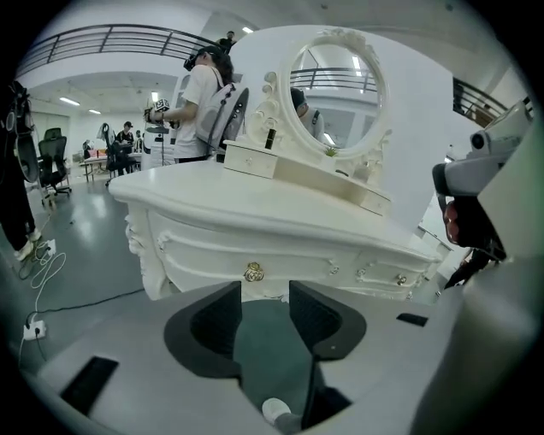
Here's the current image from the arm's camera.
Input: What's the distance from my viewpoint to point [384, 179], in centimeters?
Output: Approximately 53.0 centimeters.
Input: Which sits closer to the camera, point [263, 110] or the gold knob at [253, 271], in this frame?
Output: the gold knob at [253, 271]
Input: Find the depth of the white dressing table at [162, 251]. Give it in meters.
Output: Around 0.184 meters.
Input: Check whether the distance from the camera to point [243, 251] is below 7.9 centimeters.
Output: nope
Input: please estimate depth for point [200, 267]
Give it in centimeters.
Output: Somewhere near 19.1 centimeters.
